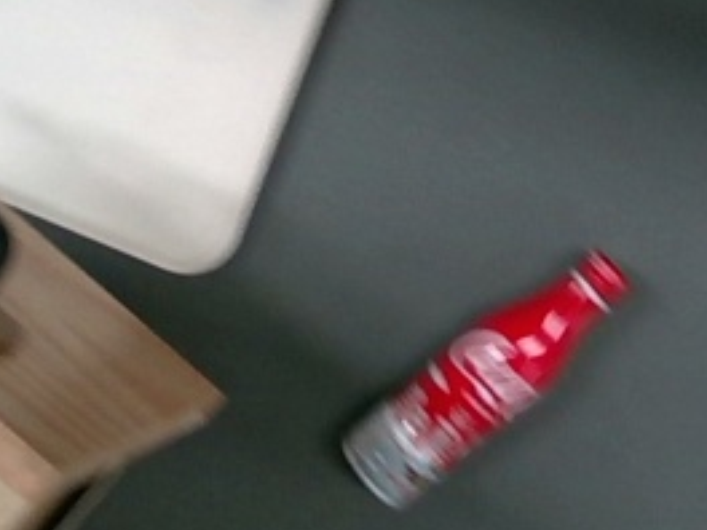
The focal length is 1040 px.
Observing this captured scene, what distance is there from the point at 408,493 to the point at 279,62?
0.270 metres

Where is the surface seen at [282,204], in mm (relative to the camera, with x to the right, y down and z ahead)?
(-41, -38, 654)

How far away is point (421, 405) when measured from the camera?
601 millimetres

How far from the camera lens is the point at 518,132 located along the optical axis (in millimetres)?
615

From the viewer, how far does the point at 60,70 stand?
2.221ft

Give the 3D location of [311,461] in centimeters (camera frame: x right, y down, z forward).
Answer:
(-2.3, 12.2, 66.8)

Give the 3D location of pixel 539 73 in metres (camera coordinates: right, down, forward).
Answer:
(0.112, -0.115, 0.608)

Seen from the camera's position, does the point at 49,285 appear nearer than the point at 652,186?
Yes

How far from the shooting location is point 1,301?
42.4 centimetres

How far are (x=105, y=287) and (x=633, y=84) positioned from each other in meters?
0.352

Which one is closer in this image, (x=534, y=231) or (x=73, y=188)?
(x=534, y=231)

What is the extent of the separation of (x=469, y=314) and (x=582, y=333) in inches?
3.01

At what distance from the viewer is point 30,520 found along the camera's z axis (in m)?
0.363

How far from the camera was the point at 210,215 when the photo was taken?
664mm

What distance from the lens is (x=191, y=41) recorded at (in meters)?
0.655

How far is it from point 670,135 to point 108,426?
0.362 meters

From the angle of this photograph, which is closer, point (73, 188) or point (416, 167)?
point (416, 167)

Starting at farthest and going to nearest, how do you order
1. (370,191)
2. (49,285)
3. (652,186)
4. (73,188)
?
(73,188) → (370,191) → (652,186) → (49,285)

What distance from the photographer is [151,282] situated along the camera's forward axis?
0.680 meters

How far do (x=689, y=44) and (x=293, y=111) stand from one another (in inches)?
9.61

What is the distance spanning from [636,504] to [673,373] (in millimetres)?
85

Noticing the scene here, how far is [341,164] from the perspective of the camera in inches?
25.30

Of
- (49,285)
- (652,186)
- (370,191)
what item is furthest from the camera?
(370,191)
